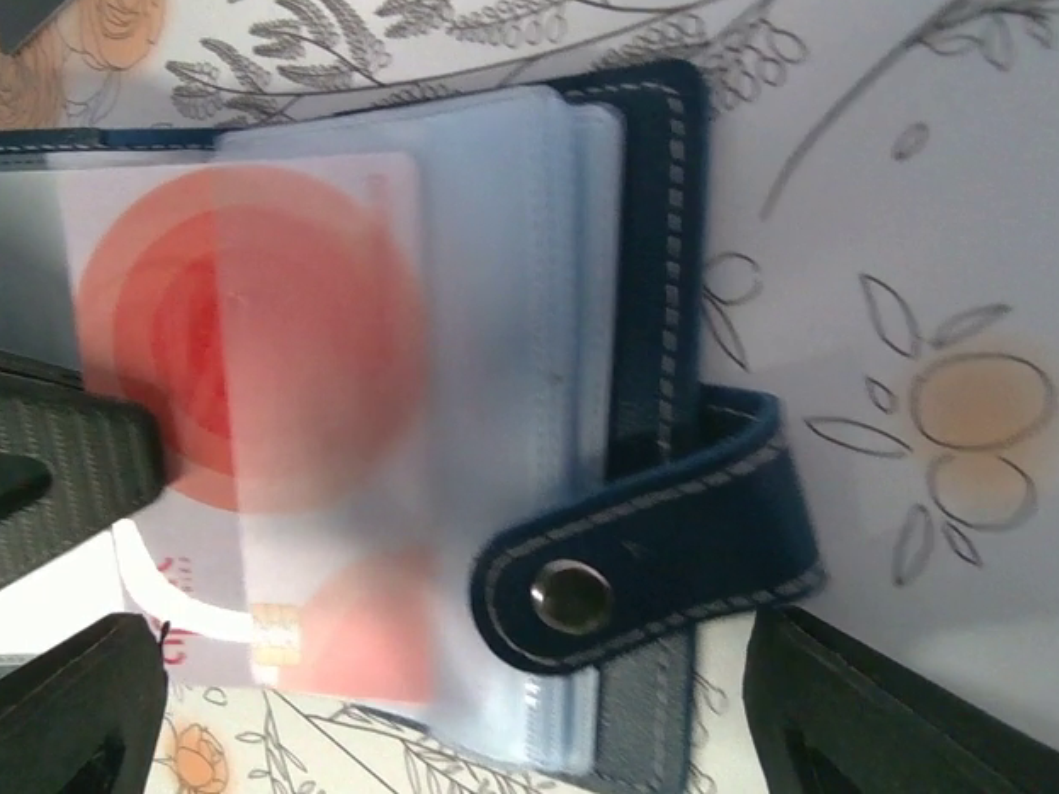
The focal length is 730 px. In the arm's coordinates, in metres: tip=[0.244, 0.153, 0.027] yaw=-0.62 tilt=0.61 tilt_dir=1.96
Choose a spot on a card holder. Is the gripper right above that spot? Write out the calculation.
Card holder: at (680, 548)
Going straight down, the gripper lands at: (533, 593)
Offset right in the picture ~ 0.026 m
Offset up in the picture ~ 0.017 m
Picture right, in the arm's axes = (cos(yaw), sin(yaw)) = (cos(-0.62), sin(-0.62)) = (0.814, -0.581)
Picture up, in the arm's axes = (-sin(yaw), cos(yaw)) = (0.581, 0.814)
Move = offset right * picture right + offset up * picture up = 0.026 * (0.814, -0.581) + 0.017 * (0.581, 0.814) = (0.031, -0.001) m
New position = tip + move = (0.244, 0.153) + (0.031, -0.001) = (0.275, 0.152) m
Distance to move = sqrt(0.031**2 + (-0.001)**2) = 0.031 m
Lined up (within 0.02 m)? 0.031 >= 0.02, so no
